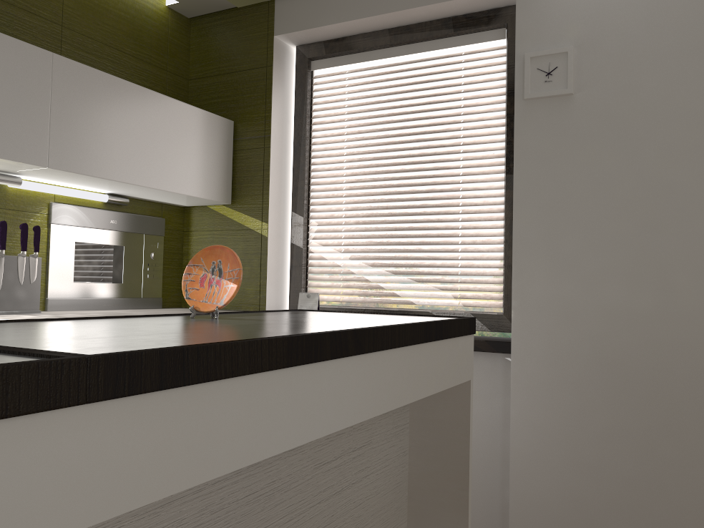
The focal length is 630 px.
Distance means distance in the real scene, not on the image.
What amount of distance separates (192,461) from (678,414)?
189 centimetres

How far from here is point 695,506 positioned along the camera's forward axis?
84.7 inches

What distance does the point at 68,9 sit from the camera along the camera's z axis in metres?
2.79

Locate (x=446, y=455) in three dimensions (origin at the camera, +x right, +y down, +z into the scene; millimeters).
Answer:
(300, 605, 2011)

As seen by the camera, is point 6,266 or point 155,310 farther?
point 155,310

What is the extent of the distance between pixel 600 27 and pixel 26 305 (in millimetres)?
2426

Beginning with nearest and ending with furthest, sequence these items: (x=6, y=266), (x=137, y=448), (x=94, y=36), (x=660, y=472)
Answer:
1. (x=137, y=448)
2. (x=660, y=472)
3. (x=6, y=266)
4. (x=94, y=36)

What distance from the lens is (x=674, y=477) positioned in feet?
7.17

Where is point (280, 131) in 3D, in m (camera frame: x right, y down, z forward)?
(-0.37, -0.68, 3.26)

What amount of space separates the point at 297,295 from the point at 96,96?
1.33 metres

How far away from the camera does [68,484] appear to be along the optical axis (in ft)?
2.30

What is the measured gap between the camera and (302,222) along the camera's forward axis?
3.26 metres

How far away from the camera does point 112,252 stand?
3.00 meters

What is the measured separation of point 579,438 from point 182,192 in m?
1.99

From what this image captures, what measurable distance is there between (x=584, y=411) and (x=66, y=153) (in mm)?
2161

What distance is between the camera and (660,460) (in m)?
2.21

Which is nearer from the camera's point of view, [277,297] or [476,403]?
[476,403]

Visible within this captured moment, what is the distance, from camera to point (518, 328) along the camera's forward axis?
8.06 ft

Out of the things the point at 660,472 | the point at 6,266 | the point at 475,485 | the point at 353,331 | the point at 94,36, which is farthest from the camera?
the point at 94,36

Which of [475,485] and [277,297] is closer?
[475,485]

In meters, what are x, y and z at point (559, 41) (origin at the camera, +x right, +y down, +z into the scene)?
(0.80, -0.85, 2.43)

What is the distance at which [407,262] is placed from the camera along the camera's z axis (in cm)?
303

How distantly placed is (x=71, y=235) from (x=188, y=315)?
1.34 meters
